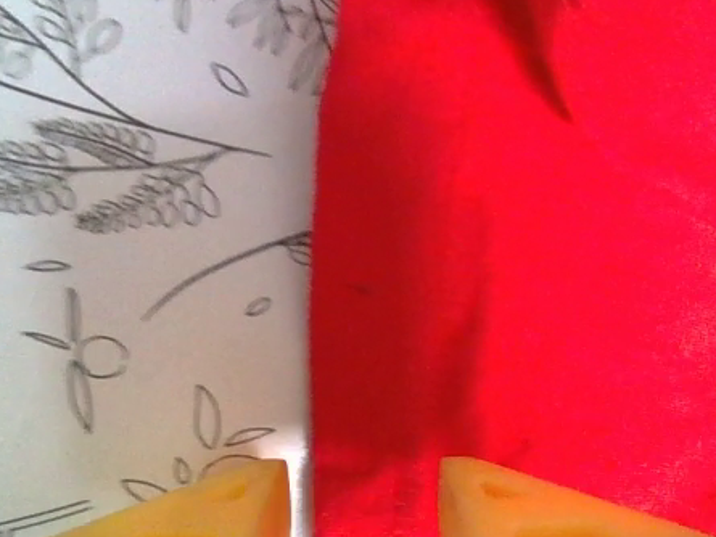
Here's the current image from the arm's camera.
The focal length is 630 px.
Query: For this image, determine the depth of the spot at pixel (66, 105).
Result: 8.3 cm.
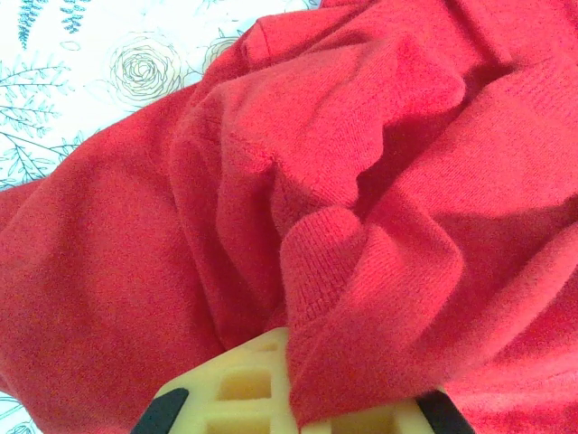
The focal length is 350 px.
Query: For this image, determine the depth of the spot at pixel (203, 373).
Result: 6.9 cm.
